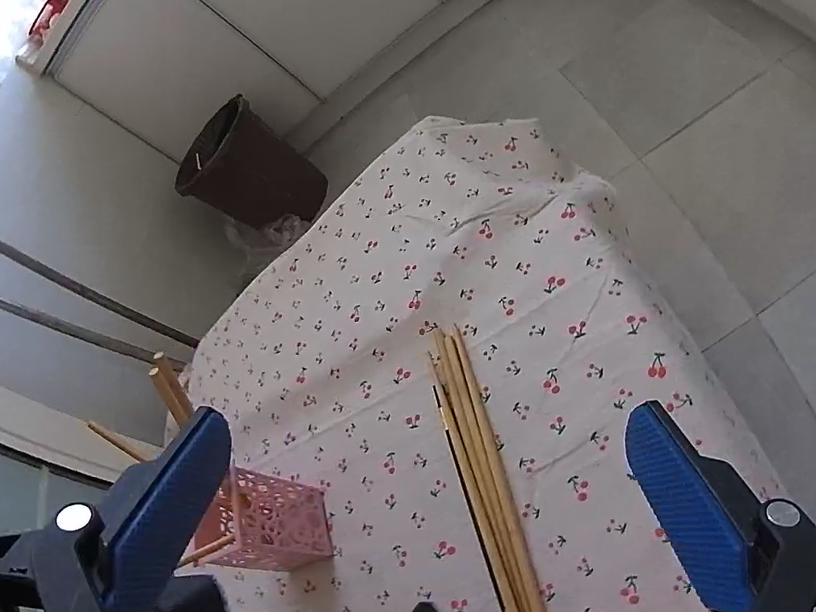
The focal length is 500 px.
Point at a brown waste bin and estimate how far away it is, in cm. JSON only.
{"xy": [247, 165], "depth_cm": 97.7}
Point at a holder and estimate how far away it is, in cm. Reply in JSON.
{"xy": [275, 529], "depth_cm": 34.3}
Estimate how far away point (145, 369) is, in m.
0.798
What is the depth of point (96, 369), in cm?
70.3
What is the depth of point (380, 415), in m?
0.410
